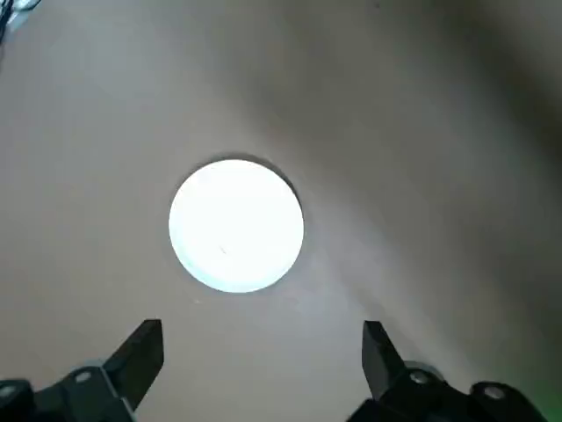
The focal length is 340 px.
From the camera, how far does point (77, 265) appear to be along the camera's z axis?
0.503 metres

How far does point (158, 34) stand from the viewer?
442 mm

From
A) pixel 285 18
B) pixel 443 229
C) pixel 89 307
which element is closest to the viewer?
pixel 285 18

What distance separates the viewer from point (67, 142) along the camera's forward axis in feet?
1.545

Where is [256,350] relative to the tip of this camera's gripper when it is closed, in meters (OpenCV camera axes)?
(-0.031, 0.154, 0.361)

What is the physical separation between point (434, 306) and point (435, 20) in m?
0.385

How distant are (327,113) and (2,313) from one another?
573 mm

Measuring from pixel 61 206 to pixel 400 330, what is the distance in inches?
20.76

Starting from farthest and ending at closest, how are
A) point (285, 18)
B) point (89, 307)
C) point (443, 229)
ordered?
point (89, 307), point (443, 229), point (285, 18)

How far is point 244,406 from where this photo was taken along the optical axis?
0.535 metres

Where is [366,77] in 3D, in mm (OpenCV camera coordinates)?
(110, -180, 442)

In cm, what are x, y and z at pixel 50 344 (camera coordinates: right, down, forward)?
(-36.2, 20.0, 52.7)

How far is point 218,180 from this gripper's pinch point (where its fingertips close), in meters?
0.338

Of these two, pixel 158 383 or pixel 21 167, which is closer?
pixel 21 167

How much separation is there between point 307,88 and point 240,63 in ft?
0.309

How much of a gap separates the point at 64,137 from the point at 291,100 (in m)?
0.318

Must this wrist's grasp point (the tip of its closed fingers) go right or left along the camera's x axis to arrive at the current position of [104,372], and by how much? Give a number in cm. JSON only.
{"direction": "left", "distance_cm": 4.6}

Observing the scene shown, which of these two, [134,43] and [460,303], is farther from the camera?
[460,303]

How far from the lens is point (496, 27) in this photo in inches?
16.72

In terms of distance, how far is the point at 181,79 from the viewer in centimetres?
45.1

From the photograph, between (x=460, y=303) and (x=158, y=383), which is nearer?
(x=460, y=303)

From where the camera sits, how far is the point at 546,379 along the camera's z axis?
1.649 ft

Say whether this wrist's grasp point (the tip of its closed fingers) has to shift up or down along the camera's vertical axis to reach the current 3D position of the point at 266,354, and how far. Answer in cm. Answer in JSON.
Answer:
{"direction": "down", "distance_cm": 16.1}

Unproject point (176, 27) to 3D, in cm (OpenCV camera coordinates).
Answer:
(-13.7, -24.4, 43.9)

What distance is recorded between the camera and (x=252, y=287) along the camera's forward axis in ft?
1.598

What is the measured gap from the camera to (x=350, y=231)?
0.479m

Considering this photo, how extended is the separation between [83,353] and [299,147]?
460 mm
